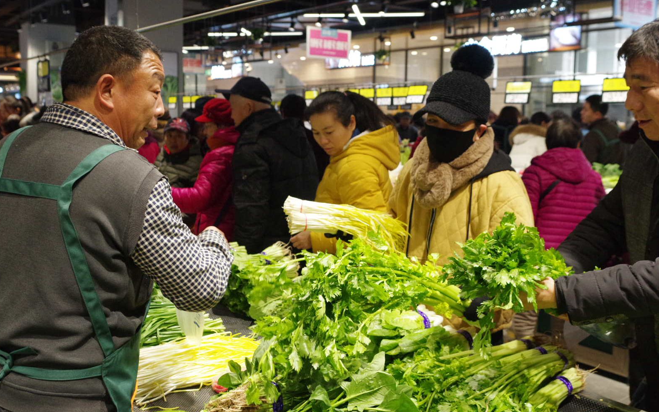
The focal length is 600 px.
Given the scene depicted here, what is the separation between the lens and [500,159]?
2.64m

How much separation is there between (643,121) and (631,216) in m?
0.36

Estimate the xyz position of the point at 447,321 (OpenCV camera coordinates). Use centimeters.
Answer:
(47, 46, 238)

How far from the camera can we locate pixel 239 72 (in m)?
17.2

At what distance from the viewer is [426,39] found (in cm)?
1681

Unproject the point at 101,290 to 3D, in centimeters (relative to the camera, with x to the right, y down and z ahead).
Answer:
(-61, 23, 160)

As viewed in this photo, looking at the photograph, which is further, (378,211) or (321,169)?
(321,169)

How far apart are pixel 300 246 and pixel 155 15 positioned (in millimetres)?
4610

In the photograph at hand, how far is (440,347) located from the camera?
1.97 m

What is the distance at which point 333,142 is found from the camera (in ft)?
11.8

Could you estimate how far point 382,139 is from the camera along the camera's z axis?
3.55m

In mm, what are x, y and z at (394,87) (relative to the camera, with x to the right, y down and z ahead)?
(1286, -2345, 11936)

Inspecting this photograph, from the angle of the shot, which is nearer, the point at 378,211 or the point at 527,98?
the point at 378,211

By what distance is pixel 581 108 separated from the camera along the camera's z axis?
1071 centimetres

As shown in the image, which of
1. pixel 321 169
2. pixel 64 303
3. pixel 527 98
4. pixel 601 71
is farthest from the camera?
pixel 601 71

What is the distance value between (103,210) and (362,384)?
827mm

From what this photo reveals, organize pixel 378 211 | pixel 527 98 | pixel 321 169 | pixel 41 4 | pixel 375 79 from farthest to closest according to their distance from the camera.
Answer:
1. pixel 375 79
2. pixel 41 4
3. pixel 527 98
4. pixel 321 169
5. pixel 378 211

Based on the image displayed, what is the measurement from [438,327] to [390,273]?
0.86 feet

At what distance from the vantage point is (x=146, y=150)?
575 centimetres

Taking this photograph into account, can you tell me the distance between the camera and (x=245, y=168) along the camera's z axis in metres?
3.73

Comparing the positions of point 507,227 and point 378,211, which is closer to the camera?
point 507,227

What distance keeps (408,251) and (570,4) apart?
11788 millimetres

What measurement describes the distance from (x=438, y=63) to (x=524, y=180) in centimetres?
1262
